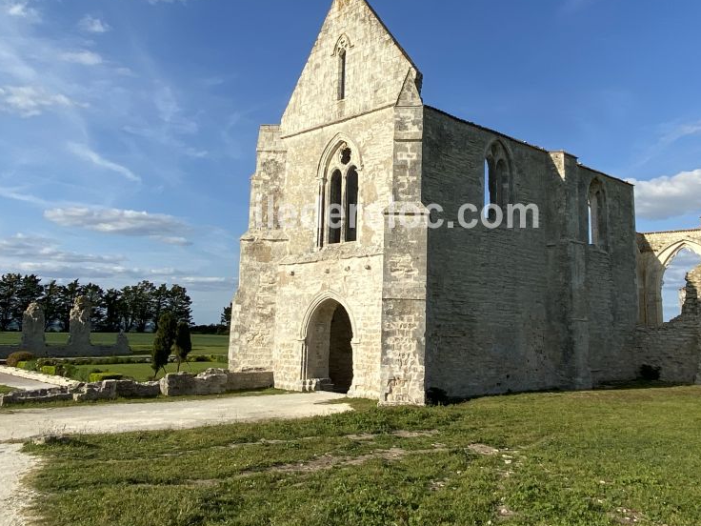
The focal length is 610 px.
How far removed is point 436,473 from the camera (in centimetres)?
814

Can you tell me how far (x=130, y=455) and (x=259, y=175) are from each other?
1314cm

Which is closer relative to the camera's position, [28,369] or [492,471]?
[492,471]

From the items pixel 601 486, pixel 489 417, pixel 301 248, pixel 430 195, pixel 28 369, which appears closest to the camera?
pixel 601 486

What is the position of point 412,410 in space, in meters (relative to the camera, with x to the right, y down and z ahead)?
(1.44, 3.28, 13.92)

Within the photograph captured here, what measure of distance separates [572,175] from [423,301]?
27.8 ft

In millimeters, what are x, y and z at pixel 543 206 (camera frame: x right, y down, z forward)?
(6468, -1902, 19785)

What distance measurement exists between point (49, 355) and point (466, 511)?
3746 cm

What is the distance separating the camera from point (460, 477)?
25.9 ft

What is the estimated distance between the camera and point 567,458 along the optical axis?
8932mm

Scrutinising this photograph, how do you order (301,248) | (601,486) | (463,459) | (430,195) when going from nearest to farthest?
(601,486)
(463,459)
(430,195)
(301,248)

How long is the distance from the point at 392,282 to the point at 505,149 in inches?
251

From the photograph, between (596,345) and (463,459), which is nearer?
(463,459)

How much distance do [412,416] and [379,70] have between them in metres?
10.0

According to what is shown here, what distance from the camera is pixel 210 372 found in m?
18.3

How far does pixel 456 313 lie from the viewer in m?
16.7

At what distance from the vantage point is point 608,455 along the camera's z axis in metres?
9.15

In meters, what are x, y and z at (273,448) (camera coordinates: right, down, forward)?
(-1.15, 2.82, 9.73)

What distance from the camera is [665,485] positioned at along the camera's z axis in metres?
7.32

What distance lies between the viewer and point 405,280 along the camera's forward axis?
1557 cm

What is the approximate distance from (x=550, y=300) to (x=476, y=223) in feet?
13.7

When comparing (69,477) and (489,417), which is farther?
(489,417)

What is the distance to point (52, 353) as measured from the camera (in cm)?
3945
